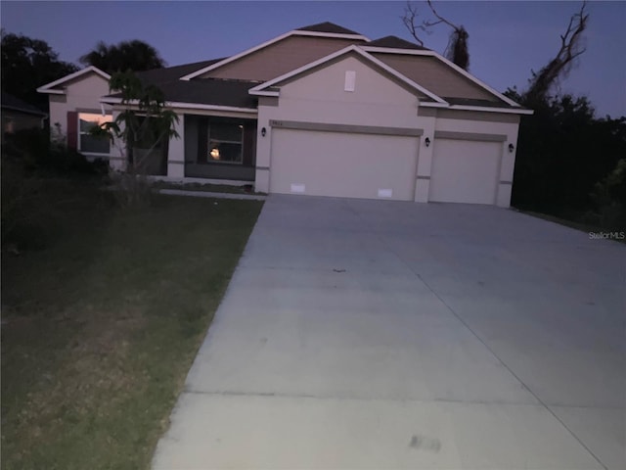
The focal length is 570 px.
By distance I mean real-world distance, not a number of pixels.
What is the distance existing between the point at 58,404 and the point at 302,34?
839 inches

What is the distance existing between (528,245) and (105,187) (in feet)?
38.3

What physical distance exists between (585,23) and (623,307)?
3178 centimetres

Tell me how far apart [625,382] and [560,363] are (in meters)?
0.52

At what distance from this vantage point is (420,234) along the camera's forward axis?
12.2 m

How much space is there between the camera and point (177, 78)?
75.3ft

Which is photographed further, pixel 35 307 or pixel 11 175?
pixel 11 175

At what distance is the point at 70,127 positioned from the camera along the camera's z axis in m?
24.1

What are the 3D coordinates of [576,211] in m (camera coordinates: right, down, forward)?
(10.10, -0.88, 21.80)

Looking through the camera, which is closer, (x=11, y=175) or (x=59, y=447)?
(x=59, y=447)

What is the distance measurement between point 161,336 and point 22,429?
177 cm

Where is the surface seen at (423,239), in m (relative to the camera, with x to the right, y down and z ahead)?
(2.24, 0.09, 11.57)

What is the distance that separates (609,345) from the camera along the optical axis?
571 cm

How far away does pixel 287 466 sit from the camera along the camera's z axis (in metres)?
3.38

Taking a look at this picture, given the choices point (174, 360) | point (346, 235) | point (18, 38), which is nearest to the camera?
point (174, 360)

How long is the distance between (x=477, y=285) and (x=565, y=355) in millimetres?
2566

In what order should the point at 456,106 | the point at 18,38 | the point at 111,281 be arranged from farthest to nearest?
the point at 18,38, the point at 456,106, the point at 111,281

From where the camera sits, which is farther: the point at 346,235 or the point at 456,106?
the point at 456,106

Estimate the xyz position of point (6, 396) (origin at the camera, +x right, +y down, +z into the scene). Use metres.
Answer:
(-2.19, 1.15, 4.07)

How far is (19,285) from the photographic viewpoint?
6.81 m

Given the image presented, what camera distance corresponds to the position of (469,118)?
64.3 ft

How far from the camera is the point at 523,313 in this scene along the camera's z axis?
661cm

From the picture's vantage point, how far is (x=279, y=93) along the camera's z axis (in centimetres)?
1877
